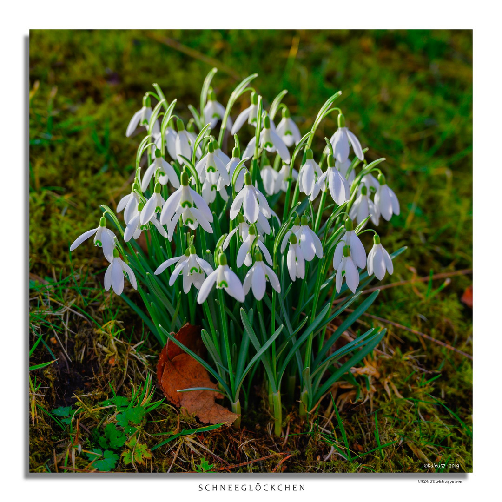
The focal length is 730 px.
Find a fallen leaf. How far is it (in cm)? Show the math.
Position in the image: (190, 377)
Endpoints: (172, 342), (212, 423)
Size in the image = sqrt((212 - 172)**2 + (423 - 342)**2) = 90 px
Actual size ~ 4.7 cm
Distance from the camera = focal length * actual size / size in the image = 730 * 4.7 / 90 = 38.1 cm
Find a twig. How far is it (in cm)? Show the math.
Position in the image: (414, 280)
Endpoints: (333, 301), (471, 268)
Size in the image = sqrt((471 - 333)**2 + (301 - 268)**2) = 142 px
Actual size ~ 9.3 cm
Distance from the camera = focal length * actual size / size in the image = 730 * 9.3 / 142 = 47.8 cm
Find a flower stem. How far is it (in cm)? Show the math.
Position in the image: (226, 339)
Endpoints: (219, 289), (237, 400)
Size in the image = sqrt((237 - 219)**2 + (400 - 289)**2) = 112 px
Actual size ~ 5.5 cm
Distance from the camera = focal length * actual size / size in the image = 730 * 5.5 / 112 = 35.8 cm
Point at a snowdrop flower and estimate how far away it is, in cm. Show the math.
Position in the image: (186, 209)
Endpoints: (174, 192), (208, 233)
Size in the image = sqrt((208 - 174)**2 + (233 - 192)**2) = 53 px
Actual size ~ 2.4 cm
Distance from the camera = focal length * actual size / size in the image = 730 * 2.4 / 53 = 33.1 cm
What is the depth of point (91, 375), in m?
0.392
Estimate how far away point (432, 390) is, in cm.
41.5
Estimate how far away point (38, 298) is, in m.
0.410
